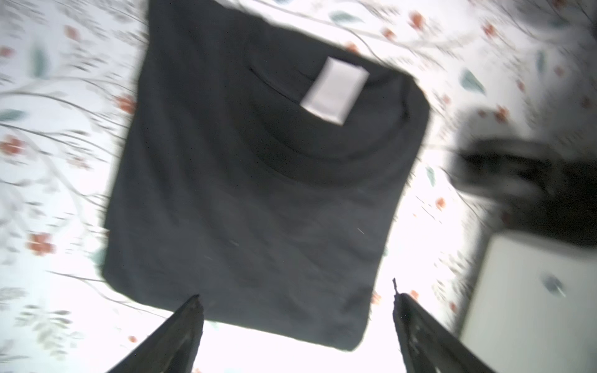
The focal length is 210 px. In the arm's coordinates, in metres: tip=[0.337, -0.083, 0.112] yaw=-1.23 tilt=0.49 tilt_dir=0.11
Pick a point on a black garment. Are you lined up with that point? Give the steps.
Black garment: pixel (256, 195)
Going straight down, the gripper lands at: (284, 253)
Offset right in the picture: about -0.023 m
Offset up in the picture: about 0.045 m
Picture right, in the arm's axes = (cos(yaw), sin(yaw)) = (cos(-1.23), sin(-1.23)) = (0.334, -0.942)
Picture up, in the arm's axes = (-sin(yaw), cos(yaw)) = (0.942, 0.334)
Move = offset right * picture right + offset up * picture up = -0.023 * (0.334, -0.942) + 0.045 * (0.942, 0.334) = (0.035, 0.037) m
Target = tip + move = (0.337, -0.083) + (0.035, 0.037) = (0.372, -0.046) m
Distance to move = sqrt(0.035^2 + 0.037^2) = 0.051 m
Lined up (within 0.02 m)? 0.051 >= 0.02, so no
